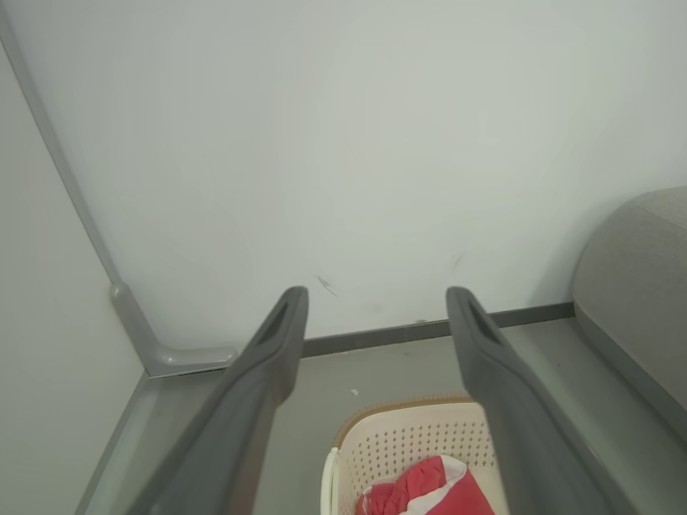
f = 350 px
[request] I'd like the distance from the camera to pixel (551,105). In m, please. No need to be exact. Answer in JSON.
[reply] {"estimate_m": 0.51}
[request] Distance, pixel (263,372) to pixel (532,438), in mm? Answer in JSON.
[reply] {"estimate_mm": 53}
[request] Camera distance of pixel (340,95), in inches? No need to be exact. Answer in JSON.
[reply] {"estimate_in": 19}
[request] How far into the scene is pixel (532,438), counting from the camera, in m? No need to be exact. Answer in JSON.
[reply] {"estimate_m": 0.06}
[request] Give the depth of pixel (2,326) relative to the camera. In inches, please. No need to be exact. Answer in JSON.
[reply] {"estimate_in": 15}
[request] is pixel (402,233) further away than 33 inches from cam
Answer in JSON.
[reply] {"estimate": false}
